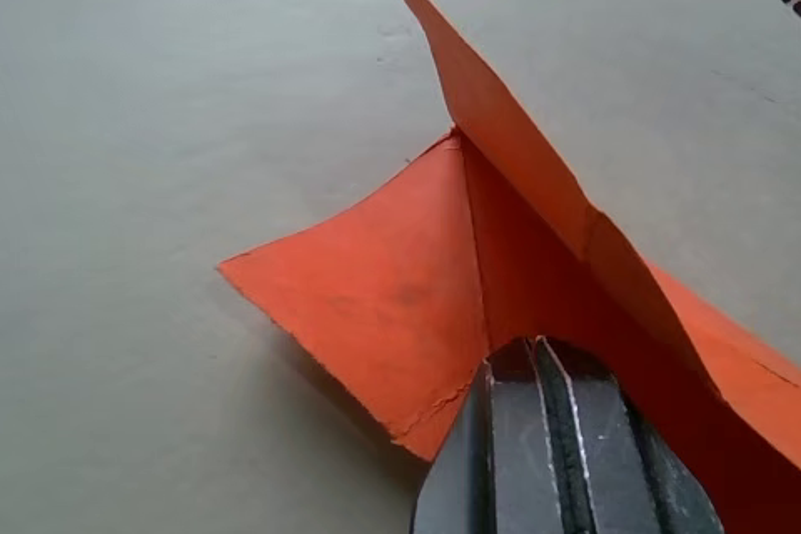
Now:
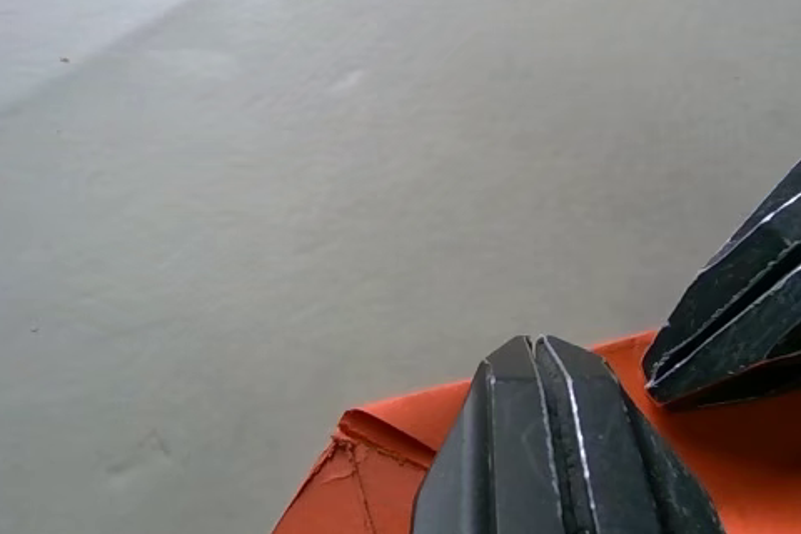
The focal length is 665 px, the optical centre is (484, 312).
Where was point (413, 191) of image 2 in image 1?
out of view
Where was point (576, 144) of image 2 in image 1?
out of view
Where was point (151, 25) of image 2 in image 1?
out of view
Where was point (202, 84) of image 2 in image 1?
out of view
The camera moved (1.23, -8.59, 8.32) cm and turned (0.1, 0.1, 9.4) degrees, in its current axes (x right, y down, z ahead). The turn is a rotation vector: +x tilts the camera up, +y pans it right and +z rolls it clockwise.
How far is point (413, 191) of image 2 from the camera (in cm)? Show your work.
Same point in image 1: out of view, so can't triangulate
Depth ≈ 12.7 cm
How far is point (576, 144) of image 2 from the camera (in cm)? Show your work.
Same point in image 1: out of view, so can't triangulate
Depth ≈ 14.1 cm
